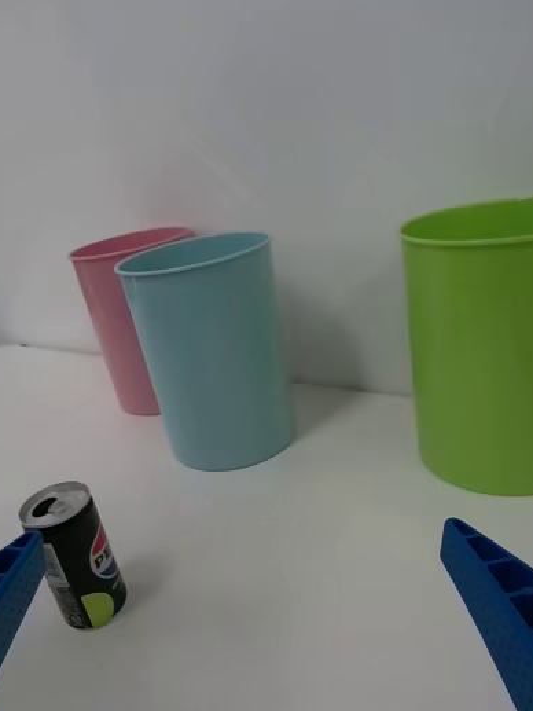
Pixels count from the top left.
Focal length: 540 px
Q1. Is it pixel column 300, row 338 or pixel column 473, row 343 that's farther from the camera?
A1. pixel column 300, row 338

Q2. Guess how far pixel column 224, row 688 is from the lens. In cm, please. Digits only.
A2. 33.5

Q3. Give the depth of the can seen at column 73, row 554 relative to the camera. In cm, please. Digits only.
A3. 37.0

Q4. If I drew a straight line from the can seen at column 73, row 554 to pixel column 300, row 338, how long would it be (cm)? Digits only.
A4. 43.3

